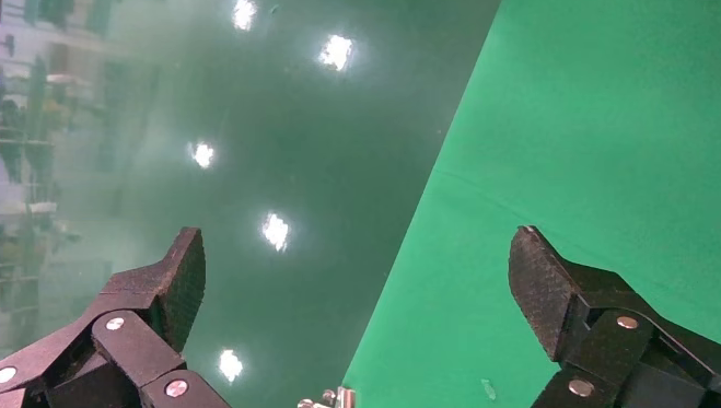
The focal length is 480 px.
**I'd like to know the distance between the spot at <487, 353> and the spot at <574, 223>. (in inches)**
approximately 4.5 inches

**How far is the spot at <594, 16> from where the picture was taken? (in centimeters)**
approximately 29.7 centimeters

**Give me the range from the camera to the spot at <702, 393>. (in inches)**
approximately 3.7 inches

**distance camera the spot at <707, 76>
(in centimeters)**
approximately 26.3 centimeters

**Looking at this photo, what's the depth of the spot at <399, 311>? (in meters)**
approximately 0.403 meters

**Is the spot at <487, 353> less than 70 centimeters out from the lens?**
yes

